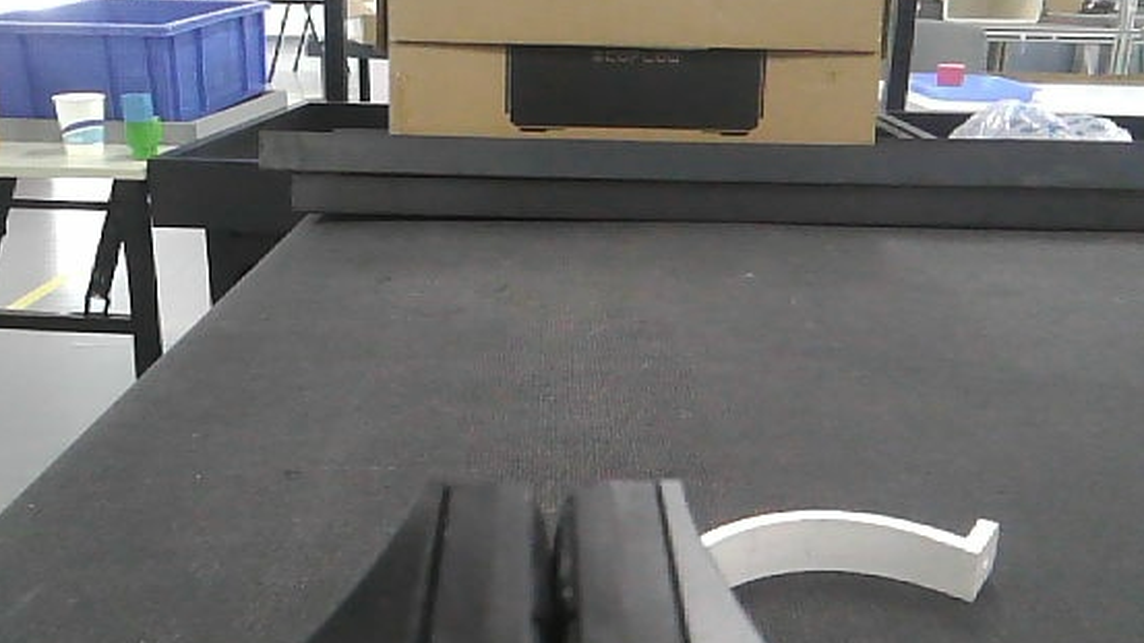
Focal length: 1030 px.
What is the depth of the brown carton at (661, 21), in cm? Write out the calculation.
Real size ~ 46.4 cm
Opposite edges: (385, 16), (882, 26)
Size in pixels = sqrt((882 - 385)**2 + (26 - 16)**2) = 497 px
Distance = focal length * real size / size in pixels = 1030 * 46.4 / 497 = 96.2 cm
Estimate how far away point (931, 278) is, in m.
0.813
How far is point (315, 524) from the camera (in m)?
0.451
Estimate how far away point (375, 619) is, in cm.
8.7
